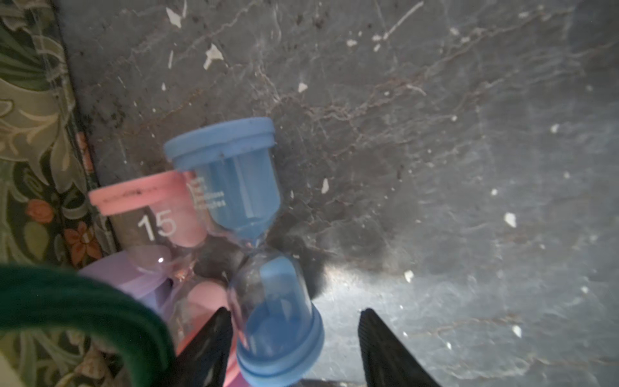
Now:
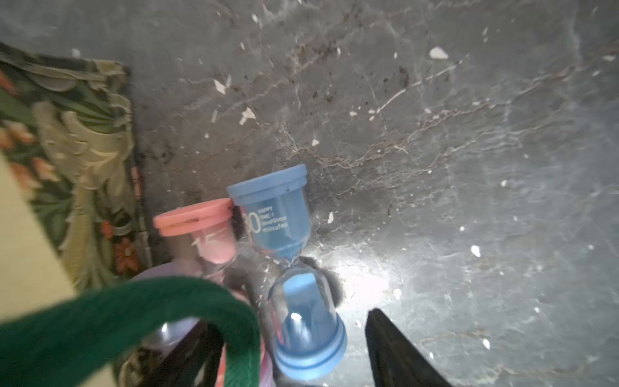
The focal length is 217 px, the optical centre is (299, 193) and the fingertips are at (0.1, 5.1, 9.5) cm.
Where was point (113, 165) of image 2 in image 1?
[53, 133]
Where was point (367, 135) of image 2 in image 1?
[371, 72]
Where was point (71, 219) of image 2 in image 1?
out of view
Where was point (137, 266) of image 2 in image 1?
[99, 255]
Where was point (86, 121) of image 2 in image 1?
[9, 74]
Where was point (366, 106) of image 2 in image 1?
[370, 31]
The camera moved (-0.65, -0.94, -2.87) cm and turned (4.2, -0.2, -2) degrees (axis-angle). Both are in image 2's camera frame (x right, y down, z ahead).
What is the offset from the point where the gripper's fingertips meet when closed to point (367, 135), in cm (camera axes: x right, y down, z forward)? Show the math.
In image 1: (371, 72)
Lens distortion: small
With the camera's turn undone = (371, 72) rotated by (-4.2, 0.2, 2) degrees = (373, 94)
Shift in y = 94 − 135 = -41 px
Pixels from centre = 94 − 193 = -99 px
Depth = (focal length × move down − pixels from centre × move ahead) ÷ shift = (217 × (-0.94) − (-99) × (-2.87)) ÷ (-41) = (-203.98 − 284.13) ÷ (-41) = -488.11 ÷ (-41) = 11.9 cm
Right of the camera ≈ 3.8 cm
Down from the camera ≈ -3.0 cm
Offset = (right, down, depth) − fingertips = (3.8, -3.0, 11.9) − (0.1, 5.1, 9.5) = (3.7, -8.1, 2.4) cm
Between the fingers? no
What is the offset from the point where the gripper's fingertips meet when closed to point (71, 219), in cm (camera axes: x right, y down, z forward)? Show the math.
In image 1: out of view, so can't triangulate
Depth by eye ≈ 12.1 cm
Right of the camera ≈ -12.7 cm
Down from the camera ≈ 1.3 cm
Offset = (right, down, depth) − fingertips = (-12.7, 1.3, 12.1) − (0.1, 5.1, 9.5) = (-12.8, -3.8, 2.6) cm
Between the fingers? no
